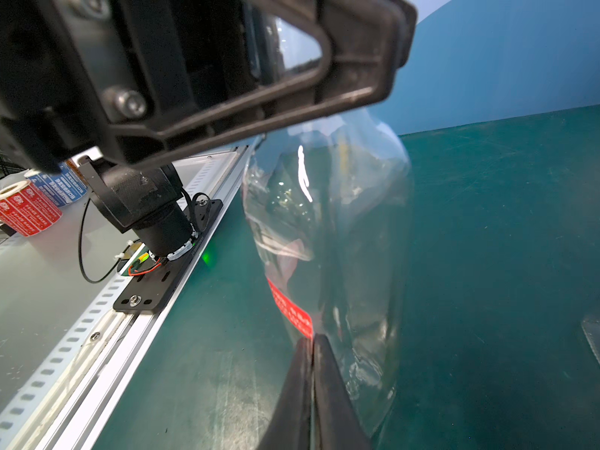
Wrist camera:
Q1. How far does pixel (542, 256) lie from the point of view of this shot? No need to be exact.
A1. 25 cm

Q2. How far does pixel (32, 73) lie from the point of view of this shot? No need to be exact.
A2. 6 cm

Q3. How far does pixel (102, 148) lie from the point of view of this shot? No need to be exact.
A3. 8 cm

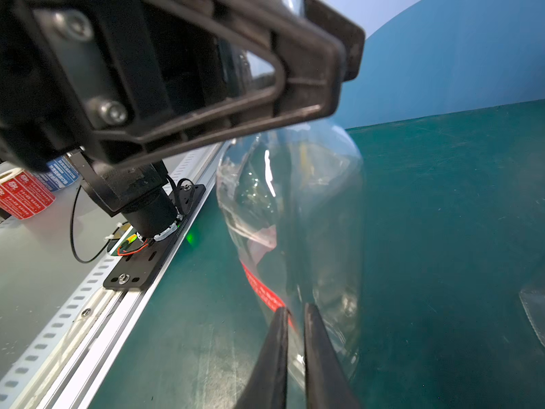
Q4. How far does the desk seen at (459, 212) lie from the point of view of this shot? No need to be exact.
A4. 28 cm

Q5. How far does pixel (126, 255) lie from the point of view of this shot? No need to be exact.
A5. 37 cm

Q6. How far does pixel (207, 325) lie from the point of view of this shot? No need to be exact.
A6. 27 cm

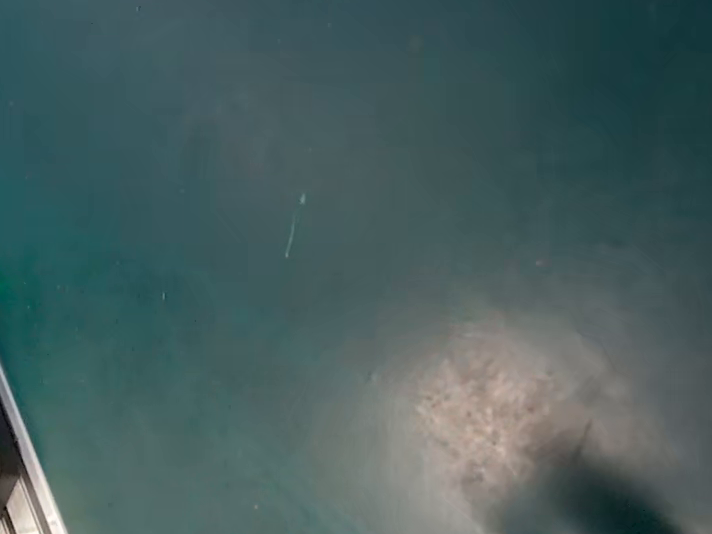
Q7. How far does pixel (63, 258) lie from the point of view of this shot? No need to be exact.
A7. 25 cm

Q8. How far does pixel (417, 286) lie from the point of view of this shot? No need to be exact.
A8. 15 cm

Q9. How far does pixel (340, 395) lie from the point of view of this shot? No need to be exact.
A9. 16 cm

